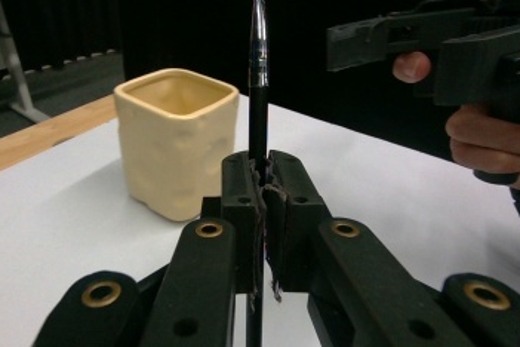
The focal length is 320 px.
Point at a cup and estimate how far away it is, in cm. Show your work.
Location: (177, 106)
Edge pixels: (176, 68), (176, 220)
Apparent size = 220 - 68 = 152 px
Physical size ≈ 14.0 cm
Depth = focal length * physical size / apparent size = 320 * 14.0 / 152 = 29.5 cm
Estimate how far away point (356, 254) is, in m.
0.064
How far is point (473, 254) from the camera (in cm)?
29.6
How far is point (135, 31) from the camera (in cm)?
129.0
